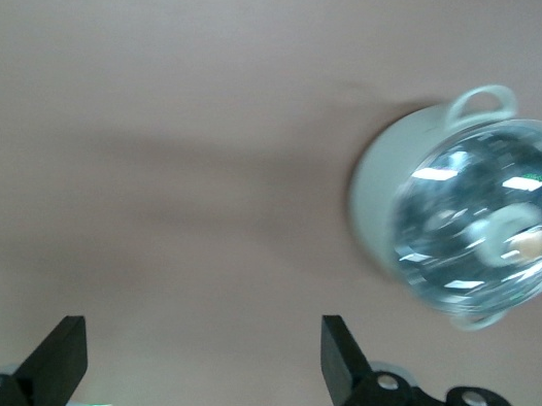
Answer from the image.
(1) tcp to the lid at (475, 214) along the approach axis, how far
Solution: Approx. 0.278 meters.
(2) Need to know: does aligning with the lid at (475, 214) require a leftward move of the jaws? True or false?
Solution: False.
